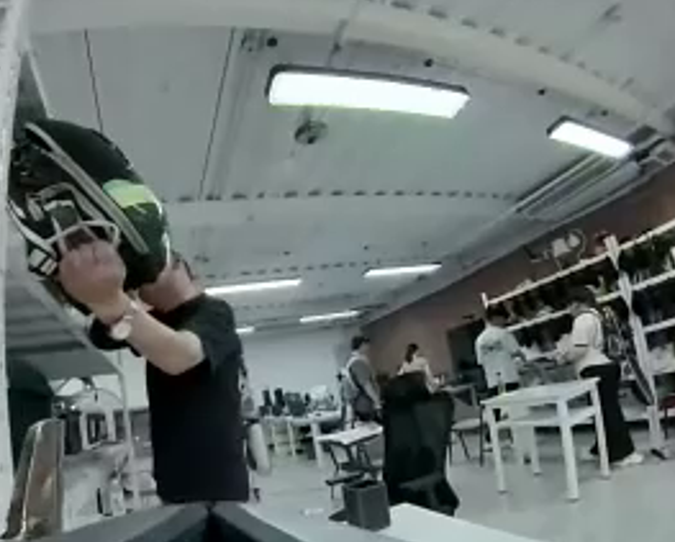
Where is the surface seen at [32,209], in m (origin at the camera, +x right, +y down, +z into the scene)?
(-0.493, -0.118, 0.510)

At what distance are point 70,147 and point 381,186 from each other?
10.534 ft

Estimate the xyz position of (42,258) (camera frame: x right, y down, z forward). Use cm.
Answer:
(-45.7, -3.1, 49.4)

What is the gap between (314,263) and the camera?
4.773 meters

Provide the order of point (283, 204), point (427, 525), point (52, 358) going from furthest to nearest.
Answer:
point (283, 204)
point (52, 358)
point (427, 525)

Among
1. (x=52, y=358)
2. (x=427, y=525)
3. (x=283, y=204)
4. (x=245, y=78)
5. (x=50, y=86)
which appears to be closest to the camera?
(x=427, y=525)

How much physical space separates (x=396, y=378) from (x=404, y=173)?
197.6 cm

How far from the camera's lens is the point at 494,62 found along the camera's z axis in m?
2.106

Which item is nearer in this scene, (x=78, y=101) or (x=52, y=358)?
(x=52, y=358)

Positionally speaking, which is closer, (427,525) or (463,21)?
(427,525)

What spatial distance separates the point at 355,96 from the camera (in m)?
1.894

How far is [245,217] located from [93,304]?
2.648 metres

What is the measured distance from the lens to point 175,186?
271.4 cm

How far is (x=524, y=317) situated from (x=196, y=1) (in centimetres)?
461.0

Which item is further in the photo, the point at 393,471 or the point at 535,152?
the point at 535,152

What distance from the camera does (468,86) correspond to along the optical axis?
255.8cm

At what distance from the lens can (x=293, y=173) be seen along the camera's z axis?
305.0 centimetres

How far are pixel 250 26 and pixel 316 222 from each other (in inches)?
94.45

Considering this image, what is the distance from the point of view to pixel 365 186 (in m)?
3.550

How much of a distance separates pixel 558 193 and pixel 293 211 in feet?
9.484

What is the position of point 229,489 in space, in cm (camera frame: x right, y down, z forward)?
(-28.6, 63.5, 99.0)

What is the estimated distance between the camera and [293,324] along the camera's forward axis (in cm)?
501.9

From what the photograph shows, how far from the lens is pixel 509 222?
15.994 feet
